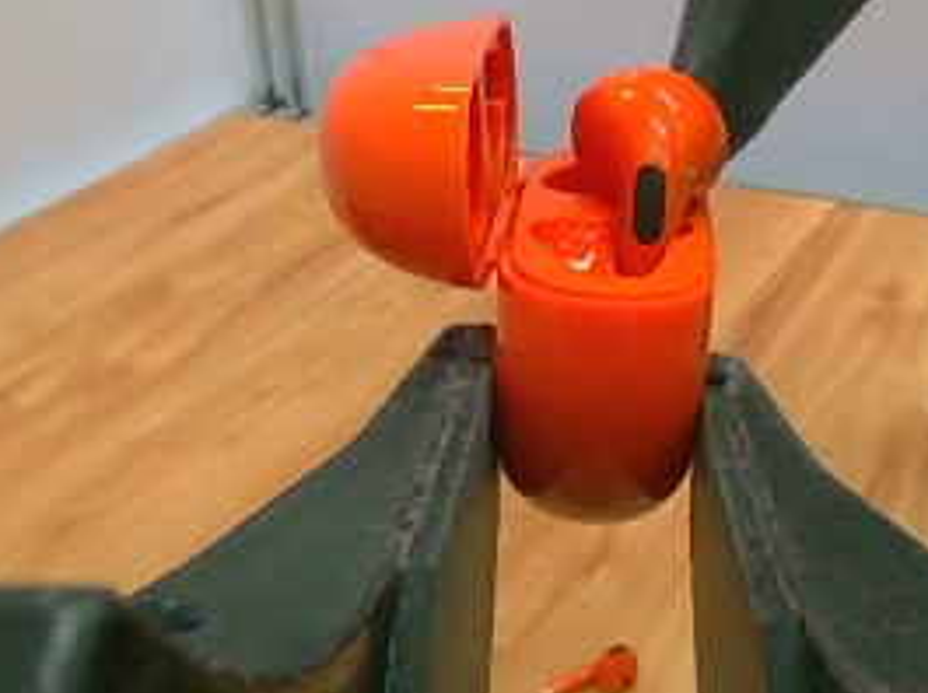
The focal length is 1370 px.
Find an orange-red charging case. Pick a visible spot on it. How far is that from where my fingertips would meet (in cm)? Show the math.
Where the fingertips would meet: pixel (596, 372), depth ≈ 14.9 cm
Orange-red charging case: pixel (600, 348), depth ≈ 11.8 cm
Forward = object depth - fingertip depth = 11.8 - 14.9 = -3.1 cm
Right of the fingertips ≈ 0.1 cm
Down from the fingertips ≈ -0.6 cm
Total distance = √(forward² + right² + down²) = √((-3.1)² + 0.1² + (-0.6)²) = 3.2 cm
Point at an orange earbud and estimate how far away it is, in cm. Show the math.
Location: (646, 120)
Edges: (624, 73), (682, 224)
Size in the image = √((682 - 624)² + (224 - 73)²) = 162 px
Real size ≈ 1.5 cm
Depth = focal length × real size / size in the image = 1370 × 1.5 / 162 = 12.7 cm
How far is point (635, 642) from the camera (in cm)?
47.3
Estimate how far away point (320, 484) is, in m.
0.10
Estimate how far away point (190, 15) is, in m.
0.98
